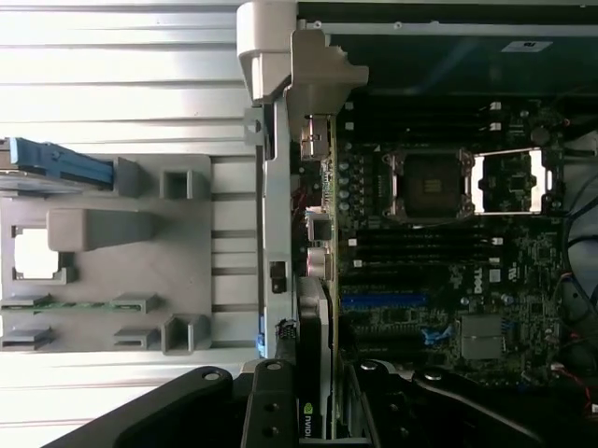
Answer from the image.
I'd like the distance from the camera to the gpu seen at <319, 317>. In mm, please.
135mm from the camera.
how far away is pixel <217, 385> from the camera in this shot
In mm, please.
About 94mm.
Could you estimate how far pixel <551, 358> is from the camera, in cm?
Roughly 39.0cm.
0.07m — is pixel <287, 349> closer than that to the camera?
nope
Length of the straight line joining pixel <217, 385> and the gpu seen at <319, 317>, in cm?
About 5.1cm apart.
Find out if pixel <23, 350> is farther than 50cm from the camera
nope
